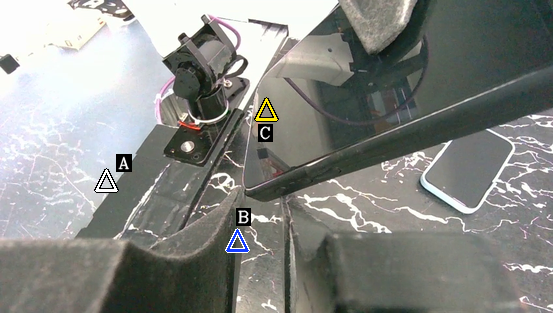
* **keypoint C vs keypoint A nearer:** Keypoint C
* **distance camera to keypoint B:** 0.126 meters
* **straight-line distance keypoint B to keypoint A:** 0.361 meters
